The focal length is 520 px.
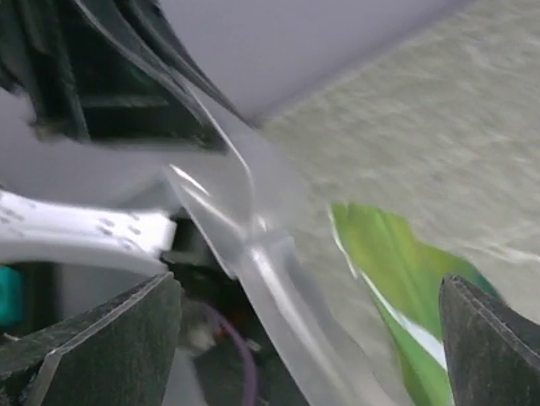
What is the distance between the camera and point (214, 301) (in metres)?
0.600

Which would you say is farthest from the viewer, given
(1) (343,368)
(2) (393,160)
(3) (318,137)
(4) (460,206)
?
(3) (318,137)

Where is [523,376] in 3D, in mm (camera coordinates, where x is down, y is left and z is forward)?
(29, -42, 80)

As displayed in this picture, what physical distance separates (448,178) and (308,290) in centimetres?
47.1

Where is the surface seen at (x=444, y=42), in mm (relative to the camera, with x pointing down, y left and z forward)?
(-241, -262, 760)

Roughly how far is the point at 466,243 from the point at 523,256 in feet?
0.208

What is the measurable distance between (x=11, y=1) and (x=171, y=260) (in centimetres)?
30.7

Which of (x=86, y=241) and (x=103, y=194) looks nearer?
(x=86, y=241)

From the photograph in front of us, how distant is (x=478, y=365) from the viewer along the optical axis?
0.106 metres

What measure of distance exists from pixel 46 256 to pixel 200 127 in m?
0.373

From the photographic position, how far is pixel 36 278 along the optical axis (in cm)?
73.2

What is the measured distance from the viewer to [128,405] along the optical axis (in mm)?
113

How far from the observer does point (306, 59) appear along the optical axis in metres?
0.806

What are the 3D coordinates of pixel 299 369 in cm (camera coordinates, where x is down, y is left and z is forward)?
(6.4, -1.2, 19.8)

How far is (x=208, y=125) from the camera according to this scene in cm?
25.6

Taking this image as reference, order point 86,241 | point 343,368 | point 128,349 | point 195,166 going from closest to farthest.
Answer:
point 128,349, point 343,368, point 195,166, point 86,241

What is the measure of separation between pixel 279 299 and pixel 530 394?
0.436 ft

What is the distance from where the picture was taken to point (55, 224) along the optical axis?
1.806 feet

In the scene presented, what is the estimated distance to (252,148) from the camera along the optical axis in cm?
23.4

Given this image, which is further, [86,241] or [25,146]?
[25,146]

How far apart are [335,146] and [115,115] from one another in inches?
19.03

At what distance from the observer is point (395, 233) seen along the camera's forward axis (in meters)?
0.305

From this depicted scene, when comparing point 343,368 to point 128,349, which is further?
point 343,368
